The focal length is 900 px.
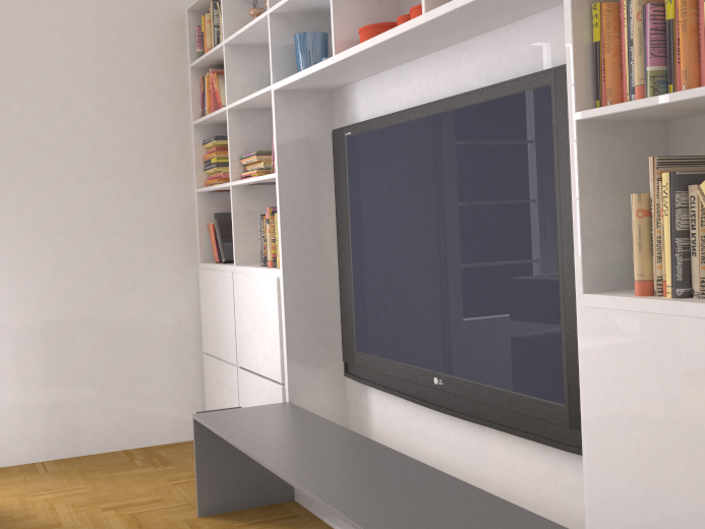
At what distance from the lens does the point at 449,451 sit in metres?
3.31

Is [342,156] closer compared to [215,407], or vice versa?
[342,156]

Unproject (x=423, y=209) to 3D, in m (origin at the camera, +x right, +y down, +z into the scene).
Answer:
(0.25, -0.20, 3.21)

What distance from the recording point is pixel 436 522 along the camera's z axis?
91.9 inches

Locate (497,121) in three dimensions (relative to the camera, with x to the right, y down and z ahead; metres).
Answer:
(0.44, -0.44, 2.76)

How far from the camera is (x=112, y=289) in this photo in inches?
196

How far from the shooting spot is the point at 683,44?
1.89 meters

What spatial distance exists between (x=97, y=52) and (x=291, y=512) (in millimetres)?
2721

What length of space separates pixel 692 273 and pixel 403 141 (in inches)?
60.9

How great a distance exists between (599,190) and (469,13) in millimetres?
770

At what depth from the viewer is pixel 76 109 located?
486 cm

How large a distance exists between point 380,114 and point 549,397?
148 cm

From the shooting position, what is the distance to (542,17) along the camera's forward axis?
2.66 m

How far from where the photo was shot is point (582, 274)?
2.15m

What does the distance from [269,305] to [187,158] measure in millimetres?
1426

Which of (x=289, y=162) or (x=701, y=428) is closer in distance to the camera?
(x=701, y=428)

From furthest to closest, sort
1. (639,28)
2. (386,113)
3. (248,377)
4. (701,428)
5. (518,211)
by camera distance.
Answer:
1. (248,377)
2. (386,113)
3. (518,211)
4. (639,28)
5. (701,428)

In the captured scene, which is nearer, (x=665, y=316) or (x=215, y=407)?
(x=665, y=316)

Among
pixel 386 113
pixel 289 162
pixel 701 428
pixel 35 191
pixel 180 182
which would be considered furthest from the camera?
pixel 180 182

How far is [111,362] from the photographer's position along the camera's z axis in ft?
16.3

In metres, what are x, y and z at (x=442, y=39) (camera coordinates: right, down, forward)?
(0.30, -0.75, 2.99)

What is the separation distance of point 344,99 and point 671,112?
2.05m

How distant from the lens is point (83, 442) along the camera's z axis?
4.93m
